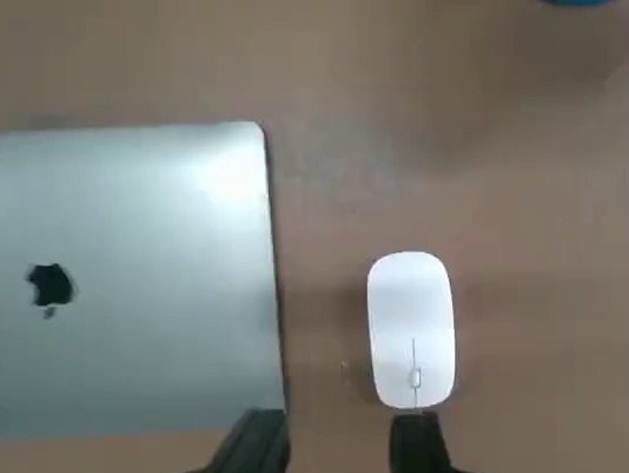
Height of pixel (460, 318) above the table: 0.0 inches
